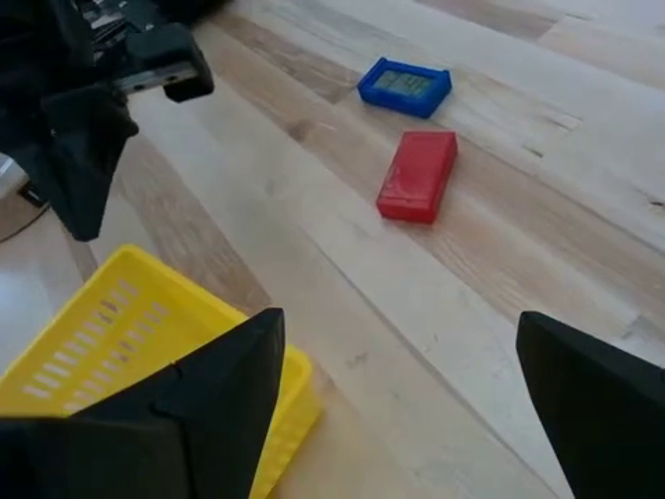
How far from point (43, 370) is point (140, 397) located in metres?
0.231

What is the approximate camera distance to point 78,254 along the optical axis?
37.6 centimetres

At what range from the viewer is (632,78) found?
0.278 m

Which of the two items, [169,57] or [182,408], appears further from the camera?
[169,57]

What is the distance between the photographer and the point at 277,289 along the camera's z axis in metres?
0.286

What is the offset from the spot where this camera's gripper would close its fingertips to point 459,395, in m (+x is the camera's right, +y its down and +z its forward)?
(0.044, 0.051, 0.105)

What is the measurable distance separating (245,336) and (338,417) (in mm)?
157

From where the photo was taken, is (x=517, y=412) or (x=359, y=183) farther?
(x=359, y=183)

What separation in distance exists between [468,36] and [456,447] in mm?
309

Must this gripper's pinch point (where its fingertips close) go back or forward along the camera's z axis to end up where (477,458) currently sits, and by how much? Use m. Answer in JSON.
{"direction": "forward", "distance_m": 0.088}

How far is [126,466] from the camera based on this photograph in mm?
49

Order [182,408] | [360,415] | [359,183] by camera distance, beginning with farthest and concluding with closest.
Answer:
[359,183] > [360,415] > [182,408]

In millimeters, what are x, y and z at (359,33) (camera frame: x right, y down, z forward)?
(25, -198, 412)

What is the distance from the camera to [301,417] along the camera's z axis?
0.209 meters

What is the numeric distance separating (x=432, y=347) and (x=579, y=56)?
0.234 meters

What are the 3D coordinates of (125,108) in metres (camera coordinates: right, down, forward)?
(-0.126, -0.086, 0.283)

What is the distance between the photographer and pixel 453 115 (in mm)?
315

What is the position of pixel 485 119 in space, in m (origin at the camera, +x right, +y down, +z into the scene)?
(0.105, -0.089, 0.303)

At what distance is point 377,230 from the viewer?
0.283m

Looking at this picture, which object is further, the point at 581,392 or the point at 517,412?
the point at 517,412

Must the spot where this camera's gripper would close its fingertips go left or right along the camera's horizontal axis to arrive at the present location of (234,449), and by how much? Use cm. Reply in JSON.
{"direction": "left", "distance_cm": 3.4}

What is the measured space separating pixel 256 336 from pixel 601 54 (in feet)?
1.071

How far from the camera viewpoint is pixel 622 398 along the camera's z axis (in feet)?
0.219

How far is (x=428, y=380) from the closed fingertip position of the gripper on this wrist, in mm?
127

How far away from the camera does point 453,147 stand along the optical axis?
284mm

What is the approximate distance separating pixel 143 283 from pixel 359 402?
14.7 centimetres

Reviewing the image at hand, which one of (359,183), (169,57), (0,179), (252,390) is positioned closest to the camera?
(252,390)
